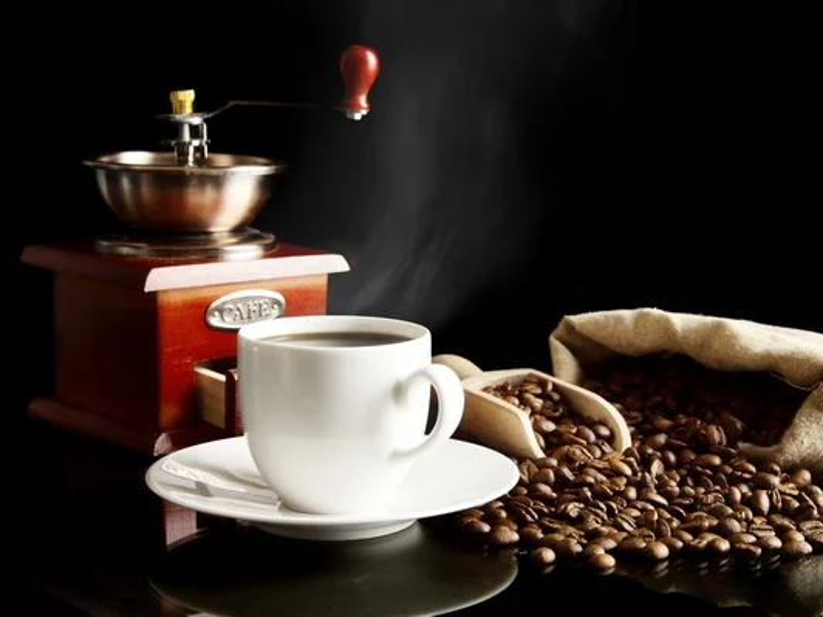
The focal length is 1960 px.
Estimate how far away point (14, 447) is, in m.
0.949
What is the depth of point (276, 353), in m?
0.776
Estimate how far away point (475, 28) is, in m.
1.210
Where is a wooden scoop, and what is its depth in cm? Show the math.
Location: (514, 419)
Endpoints: (432, 361), (627, 429)
Apparent size = √((627 − 432)² + (429 − 361)²) = 207 px
True size ≈ 9.8 cm
Depth = focal length × true size ÷ apparent size = 1960 × 9.8 ÷ 207 = 92.8 cm
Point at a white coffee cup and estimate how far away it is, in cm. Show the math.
Location: (341, 407)
Endpoints: (240, 409), (463, 407)
Apparent size = √((463 − 240)² + (409 − 407)²) = 223 px
True size ≈ 8.9 cm
Depth = focal length × true size ÷ apparent size = 1960 × 8.9 ÷ 223 = 78.2 cm
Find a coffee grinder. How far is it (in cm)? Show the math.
Location: (177, 282)
Endpoints: (87, 433), (350, 47)
Apparent size = √((350 − 87)² + (433 − 47)²) = 467 px
True size ≈ 22.4 cm
Depth = focal length × true size ÷ apparent size = 1960 × 22.4 ÷ 467 = 94.0 cm
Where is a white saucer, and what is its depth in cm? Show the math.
Location: (263, 509)
Endpoints: (149, 487), (517, 481)
Apparent size = √((517 − 149)² + (487 − 481)²) = 368 px
True size ≈ 15.3 cm
Depth = focal length × true size ÷ apparent size = 1960 × 15.3 ÷ 368 = 81.5 cm
